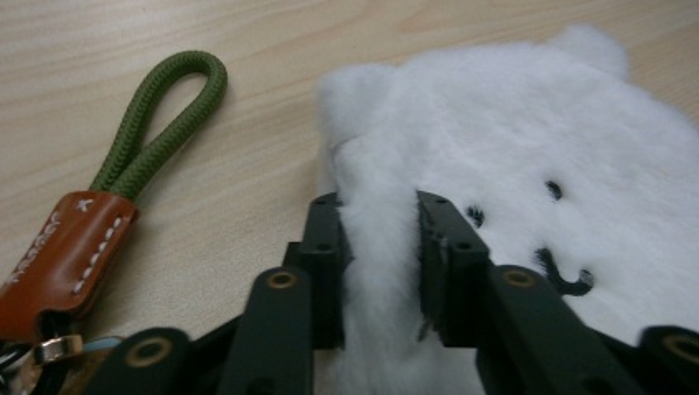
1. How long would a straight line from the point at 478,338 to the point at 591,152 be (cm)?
Roughly 10.5 centimetres.
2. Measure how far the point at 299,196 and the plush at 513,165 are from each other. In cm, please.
About 7.8 centimetres, straight-line.
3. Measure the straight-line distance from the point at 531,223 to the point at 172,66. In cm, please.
About 13.7 centimetres apart.
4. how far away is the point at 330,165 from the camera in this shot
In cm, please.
The depth is 11.1 centimetres.
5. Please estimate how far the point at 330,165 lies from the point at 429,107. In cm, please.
The distance is about 5.1 centimetres.
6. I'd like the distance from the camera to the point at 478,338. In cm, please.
It's roughly 7.3 centimetres from the lens.
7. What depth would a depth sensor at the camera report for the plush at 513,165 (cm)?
The camera is 12.9 centimetres from the plush at 513,165.
